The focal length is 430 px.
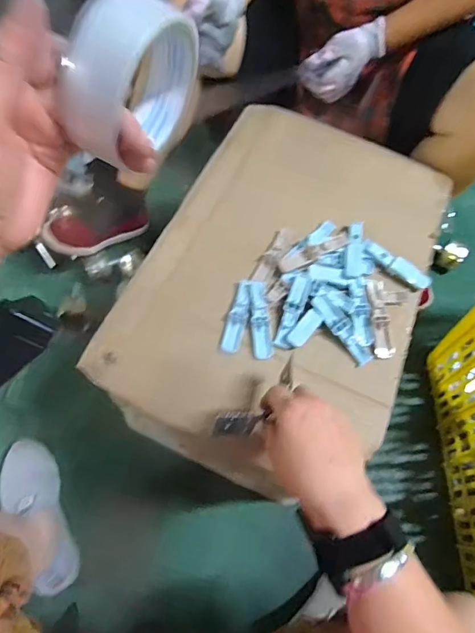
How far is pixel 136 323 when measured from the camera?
53.5 centimetres

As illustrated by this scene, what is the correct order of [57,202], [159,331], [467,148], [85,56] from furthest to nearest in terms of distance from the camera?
[57,202]
[467,148]
[159,331]
[85,56]

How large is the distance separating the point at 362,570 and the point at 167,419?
0.265 metres

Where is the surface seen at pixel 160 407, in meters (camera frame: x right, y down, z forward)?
(-0.088, 0.104, 0.491)

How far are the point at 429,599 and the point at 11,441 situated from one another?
71.1cm

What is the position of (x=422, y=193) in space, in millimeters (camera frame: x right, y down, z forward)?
(273, -182, 635)

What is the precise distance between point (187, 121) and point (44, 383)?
55.4 centimetres

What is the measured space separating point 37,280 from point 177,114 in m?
0.723

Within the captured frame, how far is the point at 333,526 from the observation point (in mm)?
296

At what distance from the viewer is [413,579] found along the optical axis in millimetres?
293

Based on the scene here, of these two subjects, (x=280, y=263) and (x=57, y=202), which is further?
(x=57, y=202)

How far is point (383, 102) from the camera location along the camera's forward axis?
78.0cm

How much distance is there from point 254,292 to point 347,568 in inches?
13.17

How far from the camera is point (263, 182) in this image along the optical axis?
662mm

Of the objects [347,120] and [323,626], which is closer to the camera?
[323,626]

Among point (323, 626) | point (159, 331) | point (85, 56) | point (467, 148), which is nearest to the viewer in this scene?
point (85, 56)

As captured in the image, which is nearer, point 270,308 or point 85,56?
point 85,56

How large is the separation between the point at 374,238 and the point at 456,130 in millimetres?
201

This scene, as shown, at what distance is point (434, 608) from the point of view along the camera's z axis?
287 millimetres

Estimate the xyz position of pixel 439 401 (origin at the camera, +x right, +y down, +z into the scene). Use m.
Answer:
(0.377, 0.158, 0.800)

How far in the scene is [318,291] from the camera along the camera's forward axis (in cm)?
54.1

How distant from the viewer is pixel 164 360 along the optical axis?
0.516m

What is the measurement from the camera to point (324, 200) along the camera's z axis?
662 mm
